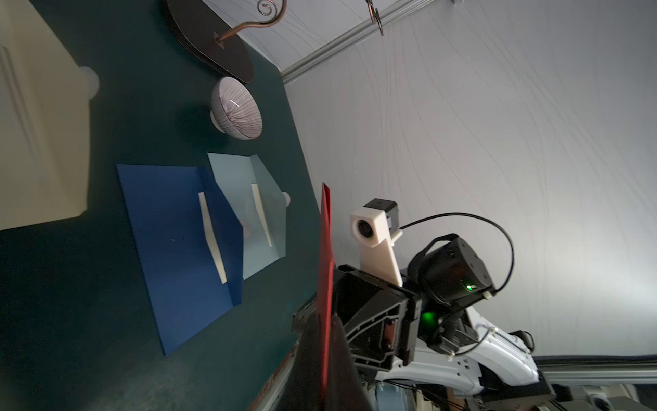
Query: How far is the point at column 144, row 40 from me, looking through this camera?
Result: 35.1 cm.
Query: Tell me the distance from the viewpoint to the point at column 177, row 67.
Result: 39.6 cm.
Query: How far off is the point at column 572, row 310 from whoever took this picture?
Result: 59.0 cm.
Query: Please tell me the depth of the point at column 370, row 189 as seen from the camera.
Result: 75.9 cm.
Query: Tell me the distance from the viewpoint to the point at column 553, row 349.
Result: 61.0 cm.
Query: Distance of the point at column 581, row 95 from the lens?
Result: 56.0 cm.
Query: How far back from the lens is the point at column 573, row 34?
Result: 55.8 cm.
